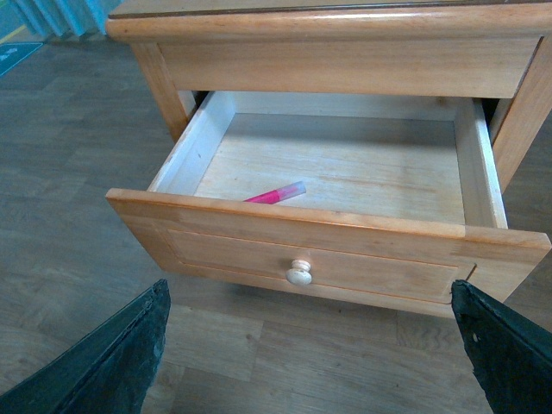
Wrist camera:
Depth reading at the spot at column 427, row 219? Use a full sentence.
The camera depth at the spot at column 427, row 219 is 39.0 centimeters.
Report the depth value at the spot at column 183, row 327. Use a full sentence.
Along the camera's viewing axis, the spot at column 183, row 327 is 66.4 centimeters out.
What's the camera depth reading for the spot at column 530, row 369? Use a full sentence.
In camera coordinates, the spot at column 530, row 369 has a depth of 7.0 centimeters.
